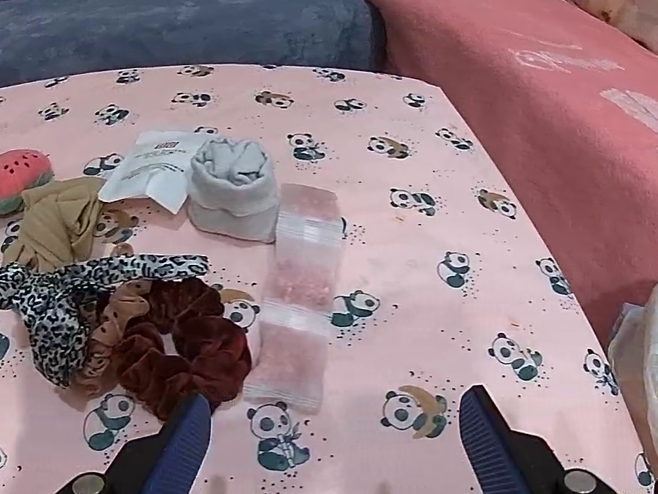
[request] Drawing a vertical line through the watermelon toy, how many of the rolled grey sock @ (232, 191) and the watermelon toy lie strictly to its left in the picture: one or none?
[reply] none
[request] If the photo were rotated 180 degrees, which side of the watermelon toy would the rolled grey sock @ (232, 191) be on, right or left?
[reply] left
